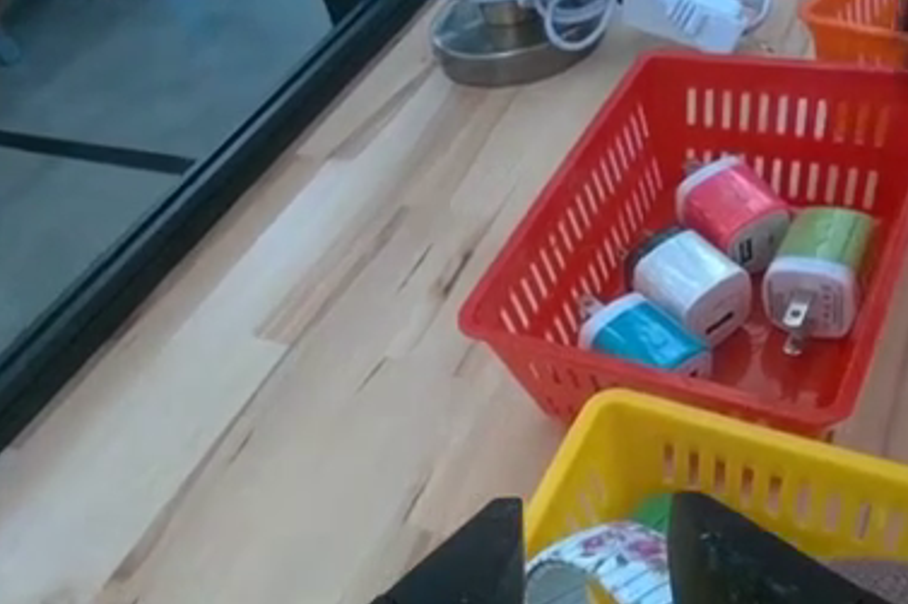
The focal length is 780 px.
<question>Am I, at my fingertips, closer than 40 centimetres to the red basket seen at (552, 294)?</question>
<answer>Yes</answer>
